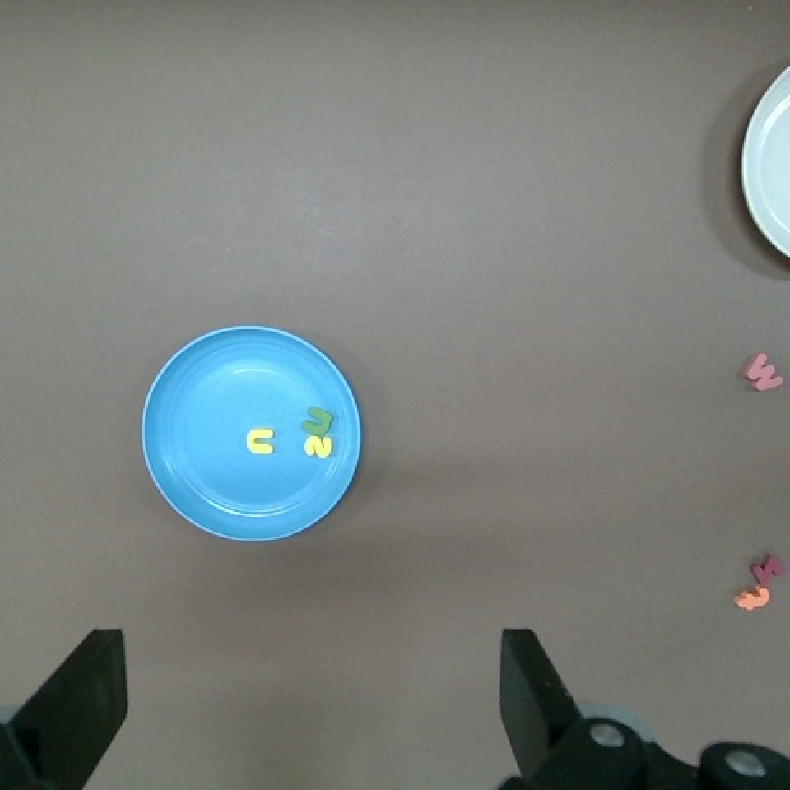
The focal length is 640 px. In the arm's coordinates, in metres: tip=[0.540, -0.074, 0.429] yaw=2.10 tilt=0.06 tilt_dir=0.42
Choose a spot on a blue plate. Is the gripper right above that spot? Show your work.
Blue plate: at (249, 415)
Where the gripper would land: (347, 401)
Error right in the image ≈ -0.092 m
Error up in the image ≈ -0.013 m
Image right, in the arm's axes = (cos(yaw), sin(yaw)) = (cos(2.10), sin(2.10)) = (-0.505, 0.863)
Image up, in the arm's axes = (-sin(yaw), cos(yaw)) = (-0.863, -0.505)
Move = error right · image right + error up · image up = -0.092 · (-0.505, 0.863) + (-0.013) · (-0.863, -0.505) = (0.058, -0.073) m
New position = tip + move = (0.540, -0.074) + (0.058, -0.073) = (0.598, -0.147) m
Length of the move = √(0.058² + (-0.073)²) = 0.093 m
Lined up (within 0.02 m)? 0.093 ≥ 0.02, so no
